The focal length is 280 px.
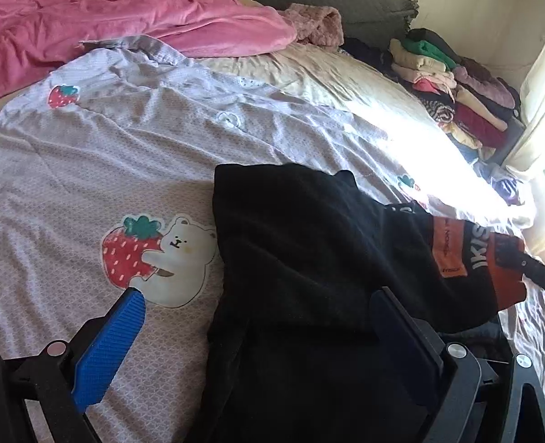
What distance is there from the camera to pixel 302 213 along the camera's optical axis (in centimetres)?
23.6

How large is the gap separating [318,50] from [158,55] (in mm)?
1026

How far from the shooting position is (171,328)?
0.561 ft

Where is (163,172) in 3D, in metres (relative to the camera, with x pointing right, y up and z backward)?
(-0.112, 0.051, -0.269)

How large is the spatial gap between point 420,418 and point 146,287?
244 mm

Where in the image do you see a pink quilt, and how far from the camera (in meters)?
(52,31), 0.331 meters

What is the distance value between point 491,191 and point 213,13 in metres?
0.944

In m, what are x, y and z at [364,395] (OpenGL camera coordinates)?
(0.070, -0.130, -0.171)

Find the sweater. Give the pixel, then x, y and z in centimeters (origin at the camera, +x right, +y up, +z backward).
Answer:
[301, 244], at (2.3, -1.8, -22.3)

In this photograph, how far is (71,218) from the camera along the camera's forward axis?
7.58 inches

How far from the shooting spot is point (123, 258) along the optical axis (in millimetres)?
192

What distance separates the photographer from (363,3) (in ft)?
4.532

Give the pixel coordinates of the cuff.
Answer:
[501, 284]

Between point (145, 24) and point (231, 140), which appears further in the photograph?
point (145, 24)

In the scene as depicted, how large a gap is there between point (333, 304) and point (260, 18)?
0.913m

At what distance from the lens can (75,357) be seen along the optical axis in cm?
6.0

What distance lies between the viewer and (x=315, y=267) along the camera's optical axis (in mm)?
214

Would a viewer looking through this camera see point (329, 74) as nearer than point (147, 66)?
No

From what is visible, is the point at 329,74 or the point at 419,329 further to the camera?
the point at 329,74

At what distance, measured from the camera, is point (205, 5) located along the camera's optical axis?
1.947ft
